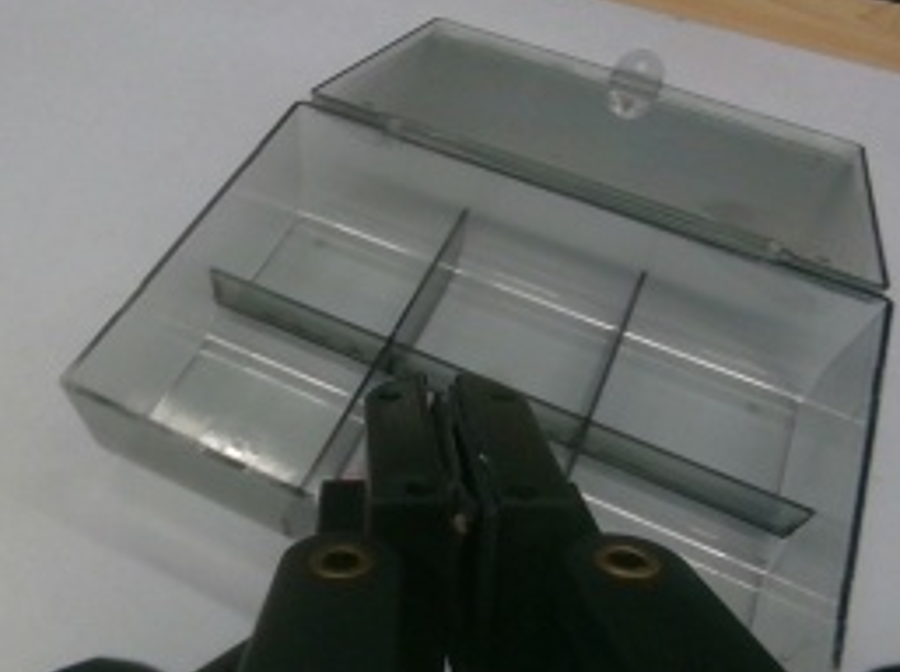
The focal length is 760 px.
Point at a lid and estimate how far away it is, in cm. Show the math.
Pixel: (726, 176)
Endpoints: (390, 48), (873, 216)
Span in the image = √((873 − 390)² + (216 − 48)²) = 511 px
Real span ≈ 19.7 cm
Depth = focal length × real span / span in the image = 760 × 19.7 / 511 = 29.3 cm
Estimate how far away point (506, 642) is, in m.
0.08
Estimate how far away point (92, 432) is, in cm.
20.8
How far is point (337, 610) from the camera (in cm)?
6.7
